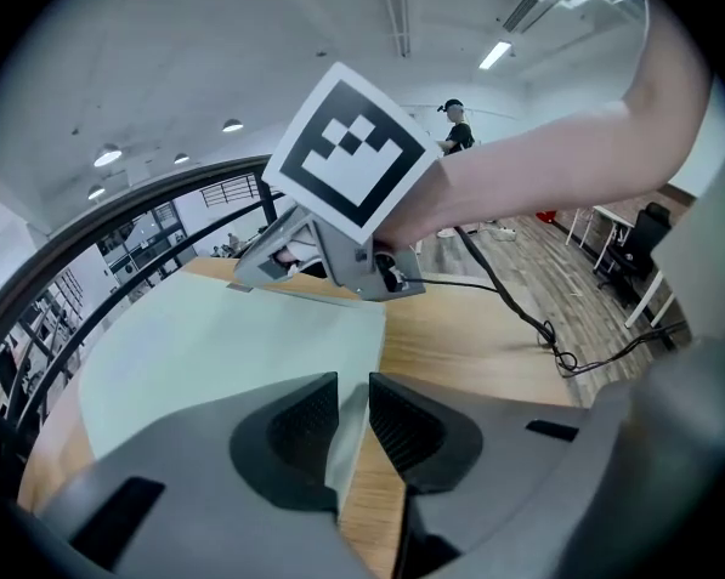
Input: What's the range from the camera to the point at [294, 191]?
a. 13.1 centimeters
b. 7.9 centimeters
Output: b
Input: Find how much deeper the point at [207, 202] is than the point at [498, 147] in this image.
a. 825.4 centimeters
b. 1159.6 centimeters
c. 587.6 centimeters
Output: c
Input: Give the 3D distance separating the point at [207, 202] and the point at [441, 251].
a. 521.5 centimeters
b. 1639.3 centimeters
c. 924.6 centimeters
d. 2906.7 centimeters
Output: c
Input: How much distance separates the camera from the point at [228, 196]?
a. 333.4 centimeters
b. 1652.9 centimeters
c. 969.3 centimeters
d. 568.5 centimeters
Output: d
